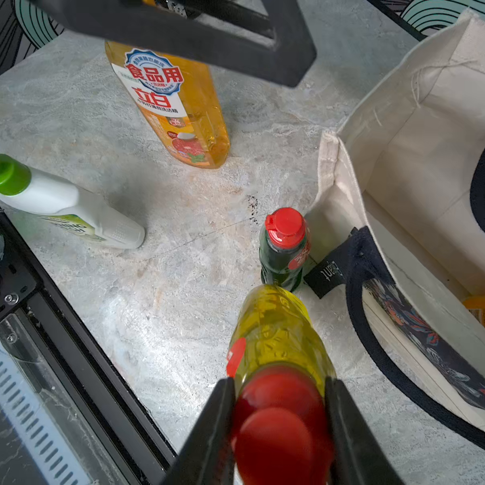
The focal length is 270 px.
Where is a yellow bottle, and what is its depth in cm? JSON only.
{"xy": [169, 83], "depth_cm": 27.7}
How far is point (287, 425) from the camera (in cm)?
7.4
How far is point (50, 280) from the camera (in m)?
0.395
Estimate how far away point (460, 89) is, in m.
0.227
